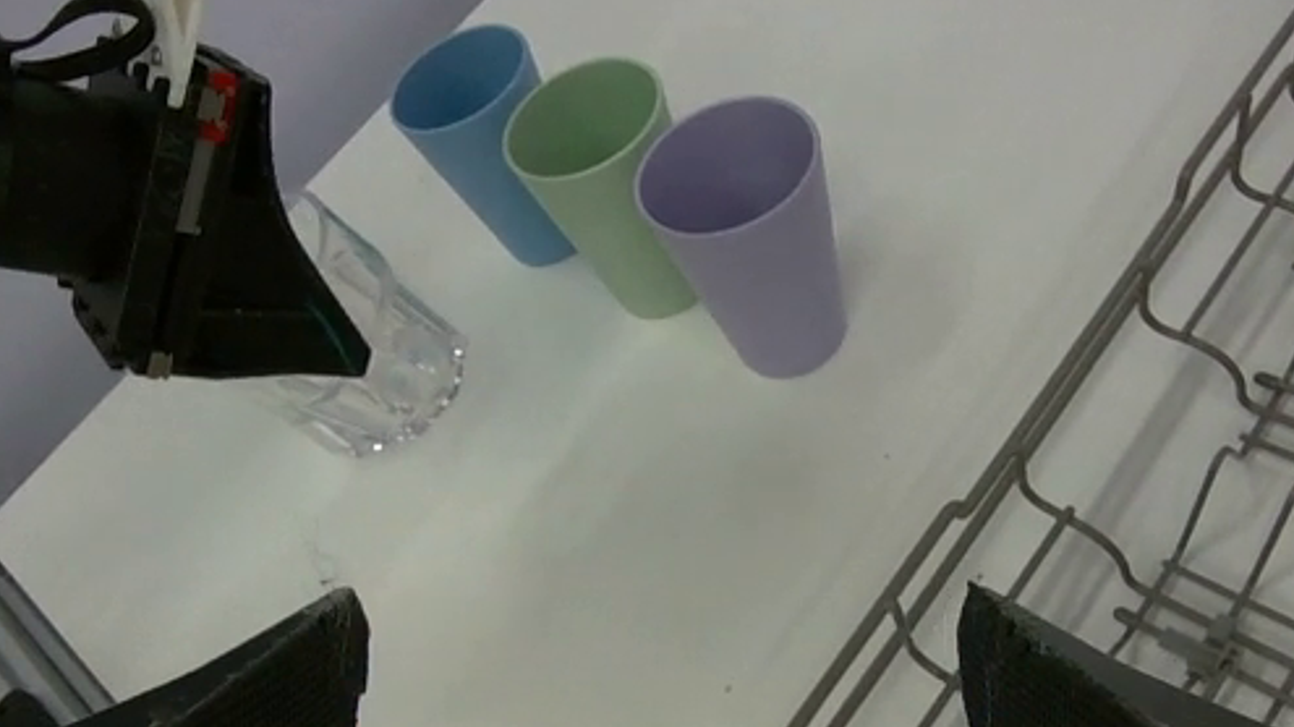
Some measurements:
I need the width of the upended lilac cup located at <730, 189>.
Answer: Maybe 7.7 centimeters.
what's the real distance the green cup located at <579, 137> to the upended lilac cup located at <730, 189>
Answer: Around 10.3 centimeters.
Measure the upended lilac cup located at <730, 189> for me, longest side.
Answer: Approximately 13.6 centimeters.
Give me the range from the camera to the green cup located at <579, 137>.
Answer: The camera is 56.1 centimeters from the green cup located at <579, 137>.
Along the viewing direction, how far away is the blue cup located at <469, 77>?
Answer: 60.8 centimeters, roughly.
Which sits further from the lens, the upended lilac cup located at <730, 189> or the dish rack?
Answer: The upended lilac cup is deeper.
